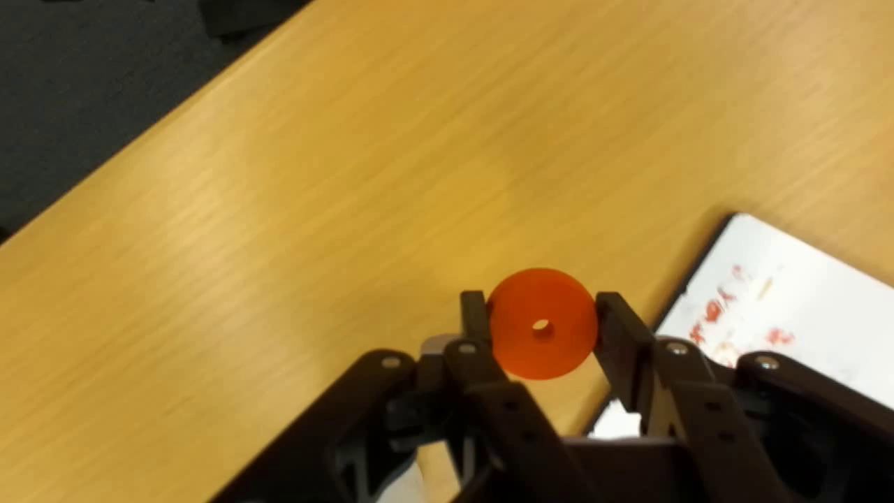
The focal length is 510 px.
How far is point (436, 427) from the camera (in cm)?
12.0
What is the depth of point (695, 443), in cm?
8.7
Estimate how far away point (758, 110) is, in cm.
21.8
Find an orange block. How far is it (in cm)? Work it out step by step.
Position in the image: (541, 297)
Edge pixels: (536, 268), (550, 378)
Apparent size = √((550 - 536)² + (378 - 268)²) = 111 px
Real size ≈ 3.6 cm
Distance from the camera = focal length · real size / apparent size = 510 · 3.6 / 111 = 16.5 cm
